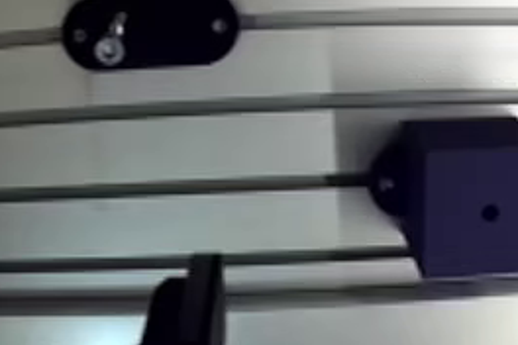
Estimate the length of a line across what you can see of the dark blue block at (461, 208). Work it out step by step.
True size ≈ 9.1 cm
Edge pixels: (458, 120), (464, 277)
Apparent size = √((464 - 458)² + (277 - 120)²) = 157 px
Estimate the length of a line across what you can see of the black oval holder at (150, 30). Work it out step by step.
True size ≈ 10.5 cm
Edge pixels: (61, 34), (239, 23)
Apparent size = √((239 - 61)² + (34 - 23)²) = 178 px
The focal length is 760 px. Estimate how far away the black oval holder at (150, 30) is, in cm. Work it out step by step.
Depth = focal length × true size / apparent size = 760 × 10.5 / 178 = 44.8 cm
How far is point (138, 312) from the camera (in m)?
0.482
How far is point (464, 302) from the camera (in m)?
0.485
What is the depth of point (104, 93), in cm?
44.6
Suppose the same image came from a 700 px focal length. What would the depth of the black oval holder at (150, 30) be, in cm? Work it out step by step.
Depth = focal length × true size / apparent size = 700 × 10.5 / 178 = 41.3 cm
